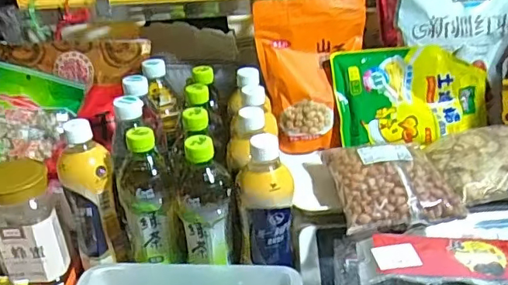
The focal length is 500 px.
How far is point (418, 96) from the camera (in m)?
0.672
